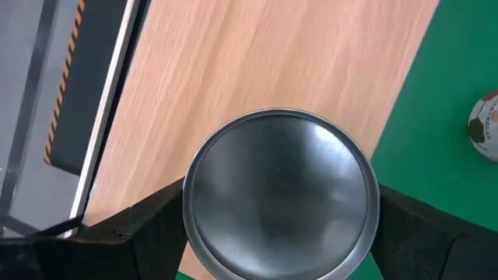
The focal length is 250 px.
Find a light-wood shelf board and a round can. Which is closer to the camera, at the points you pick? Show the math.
Light-wood shelf board: at (257, 62), depth ≈ 17.6 cm
Round can: at (280, 193), depth ≈ 8.6 cm
Depths: 8.6 < 17.6
Closer to the camera: round can
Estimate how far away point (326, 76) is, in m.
0.170
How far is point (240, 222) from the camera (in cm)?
8.6
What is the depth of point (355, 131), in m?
0.170
